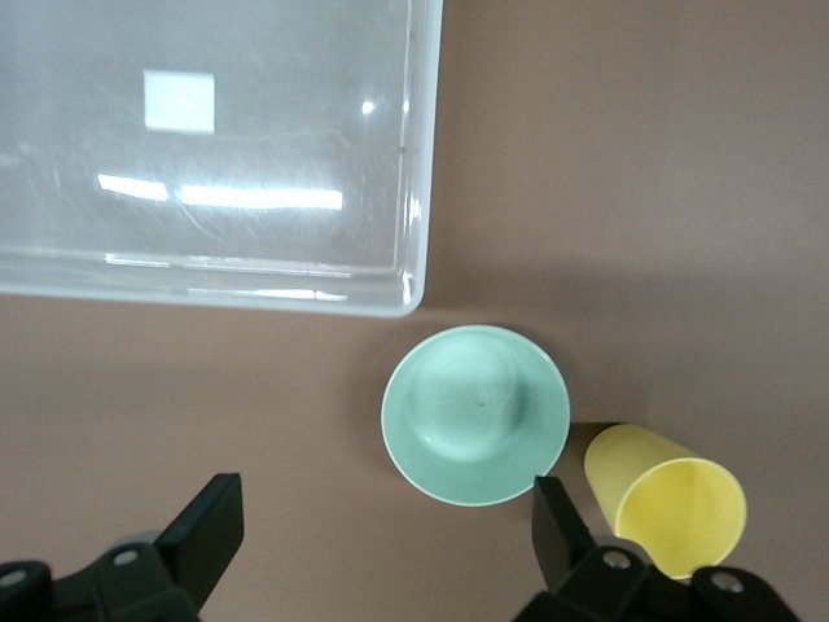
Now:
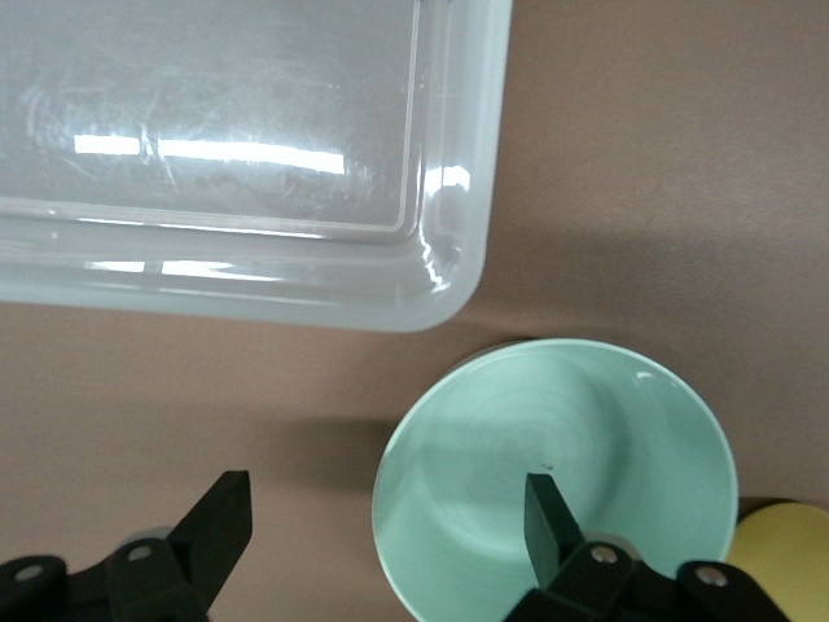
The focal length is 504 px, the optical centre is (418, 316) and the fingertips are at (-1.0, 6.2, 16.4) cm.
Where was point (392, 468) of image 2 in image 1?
[391, 401]
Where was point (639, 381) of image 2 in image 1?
[526, 353]
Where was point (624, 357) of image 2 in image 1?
[516, 338]
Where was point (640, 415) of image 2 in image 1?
[530, 373]
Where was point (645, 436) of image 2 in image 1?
[534, 386]
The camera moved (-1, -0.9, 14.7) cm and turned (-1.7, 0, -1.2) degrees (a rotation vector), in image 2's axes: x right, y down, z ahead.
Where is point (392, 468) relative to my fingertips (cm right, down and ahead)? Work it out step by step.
Match in image 1: (391, 401)
Lens distortion: small
Without the rotation = (391, 401) rotated by (1.7, 0, 1.2) degrees = (390, 385)
Disparity in y = 385 - 468 = -83 px
Pixels from centre = 385 - 316 = 69 px
Depth = (focal length * move down - pixels from centre * move ahead) / disparity = (504 * (-0.9) - 69 * 14.7) / (-83) = (-453.6 - 1014.3) / (-83) = -1467.9 / (-83) = 17.7 cm
Right of the camera = (x - centre x) * depth / focal length = (392 - 418) * 17.7 / 504 = -0.9 cm
Down from the camera = (y - centre y) * depth / focal length = (468 - 316) * 17.7 / 504 = 5.3 cm
From the fingertips = (right, down, depth) - fingertips = (-0.9, 5.3, 17.7) - (-1.0, 6.2, 16.4) = (0.1, -0.9, 1.3) cm
Would the fingertips close on that exact spot? maybe
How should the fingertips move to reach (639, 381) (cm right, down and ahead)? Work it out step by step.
Match in image 1: (526, 353)
Lens distortion: small
Without the rotation = (526, 353) rotated by (1.7, 0, 1.2) degrees = (525, 340)
Disparity in x = 525 - 639 = -114 px
Pixels from centre = 525 - 418 = 107 px
Depth = (focal length * move right - pixels from centre * move ahead) / disparity = (504 * (-1) - 107 * 14.7) / (-114) = (-504 - 1572.9) / (-114) = -2076.9 / (-114) = 18.2 cm
Right of the camera = (x - centre x) * depth / focal length = (639 - 418) * 18.2 / 504 = 8.0 cm
Down from the camera = (y - centre y) * depth / focal length = (381 - 316) * 18.2 / 504 = 2.3 cm
From the fingertips = (right, down, depth) - fingertips = (8.0, 2.3, 18.2) - (-1.0, 6.2, 16.4) = (9.0, -3.9, 1.8) cm
Would the fingertips close on that exact spot? no
